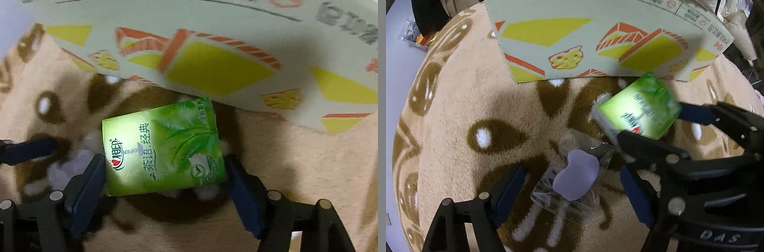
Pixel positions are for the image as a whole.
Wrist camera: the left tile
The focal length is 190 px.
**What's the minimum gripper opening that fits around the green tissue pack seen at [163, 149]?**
49 mm

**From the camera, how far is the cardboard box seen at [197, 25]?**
71 mm

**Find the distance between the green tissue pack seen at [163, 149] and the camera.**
105 mm

